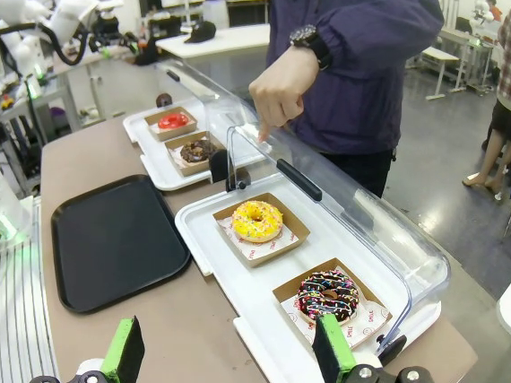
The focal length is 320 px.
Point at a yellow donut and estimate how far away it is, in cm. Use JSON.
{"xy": [257, 221], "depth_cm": 61.1}
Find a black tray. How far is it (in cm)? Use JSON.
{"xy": [117, 241], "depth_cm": 61.2}
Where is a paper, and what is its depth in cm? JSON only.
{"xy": [370, 317], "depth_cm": 43.8}
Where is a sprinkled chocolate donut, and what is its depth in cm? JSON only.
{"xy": [326, 292], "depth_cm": 46.4}
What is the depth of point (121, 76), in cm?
269.1
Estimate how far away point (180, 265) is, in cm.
56.3
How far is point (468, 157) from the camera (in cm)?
223.1
